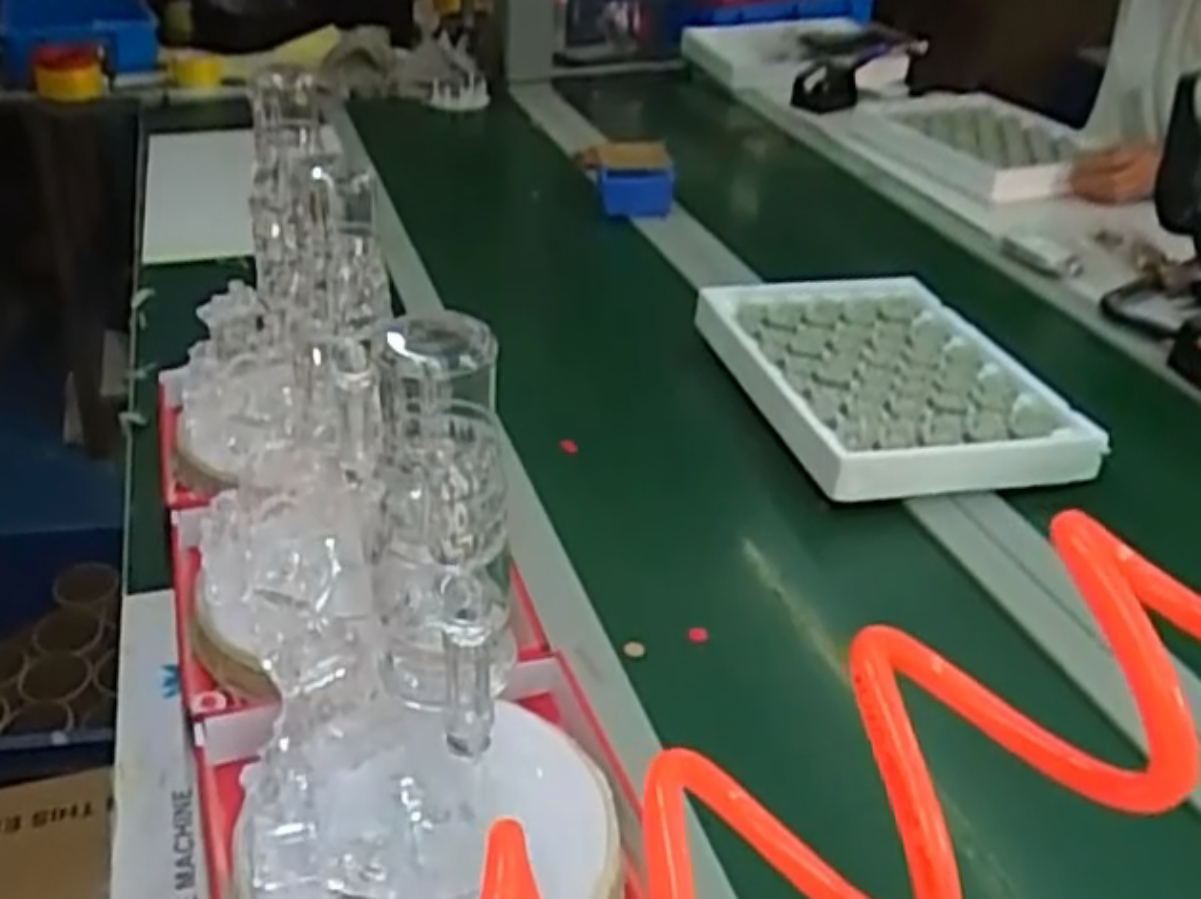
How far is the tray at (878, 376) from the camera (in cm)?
110.8
